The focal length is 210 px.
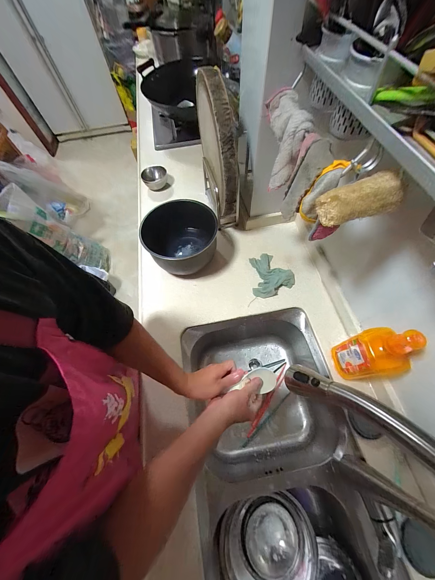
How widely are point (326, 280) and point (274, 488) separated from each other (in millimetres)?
573

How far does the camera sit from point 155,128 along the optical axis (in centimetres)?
151.5

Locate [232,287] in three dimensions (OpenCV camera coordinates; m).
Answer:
(0.048, -0.008, 0.703)

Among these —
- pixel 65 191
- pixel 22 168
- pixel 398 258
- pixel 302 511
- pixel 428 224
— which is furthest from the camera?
pixel 65 191

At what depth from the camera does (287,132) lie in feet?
1.40

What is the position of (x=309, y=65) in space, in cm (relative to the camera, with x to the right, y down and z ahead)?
(18.2, -44.5, 41.9)

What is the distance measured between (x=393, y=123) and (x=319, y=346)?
1.697ft

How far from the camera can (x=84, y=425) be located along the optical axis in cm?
20.5

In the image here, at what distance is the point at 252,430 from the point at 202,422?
1.256 ft

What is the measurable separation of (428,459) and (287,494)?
0.54m

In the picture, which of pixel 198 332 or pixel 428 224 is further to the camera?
pixel 198 332

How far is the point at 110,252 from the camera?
188.5 centimetres

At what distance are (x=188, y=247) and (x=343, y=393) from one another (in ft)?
2.08

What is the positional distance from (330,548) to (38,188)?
7.269ft

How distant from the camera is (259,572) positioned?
1.570 feet

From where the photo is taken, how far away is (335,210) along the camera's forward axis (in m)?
0.29

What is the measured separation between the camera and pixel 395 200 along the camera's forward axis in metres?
0.29

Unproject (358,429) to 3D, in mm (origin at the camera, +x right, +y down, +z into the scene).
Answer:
(324, 320, 486)

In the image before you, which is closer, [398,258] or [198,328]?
[398,258]

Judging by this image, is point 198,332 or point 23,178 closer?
point 198,332

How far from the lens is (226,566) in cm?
51.0

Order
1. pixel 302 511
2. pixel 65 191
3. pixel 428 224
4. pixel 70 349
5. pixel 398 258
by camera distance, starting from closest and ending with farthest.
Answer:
pixel 70 349 < pixel 428 224 < pixel 398 258 < pixel 302 511 < pixel 65 191

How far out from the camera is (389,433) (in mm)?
216
